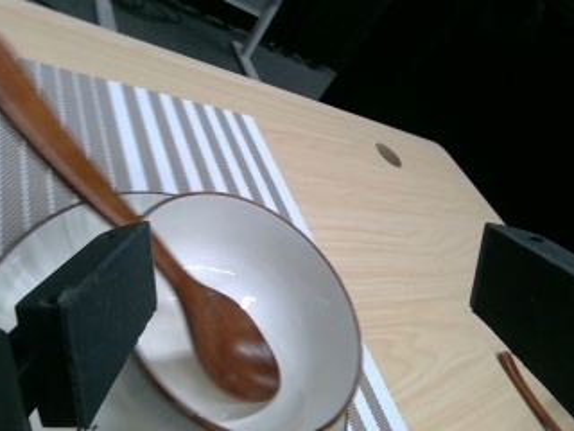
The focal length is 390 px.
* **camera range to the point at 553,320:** 75 mm.
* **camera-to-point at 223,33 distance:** 2266 mm.
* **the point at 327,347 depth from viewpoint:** 194 mm.
